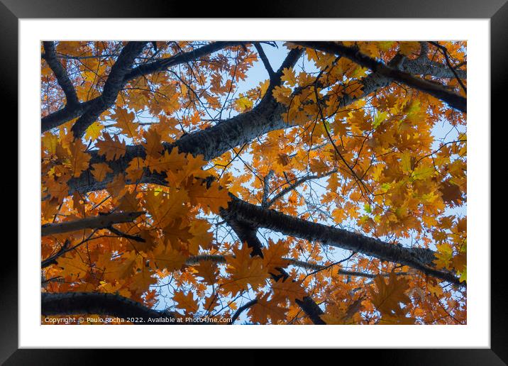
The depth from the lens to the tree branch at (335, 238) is 7.5 ft.
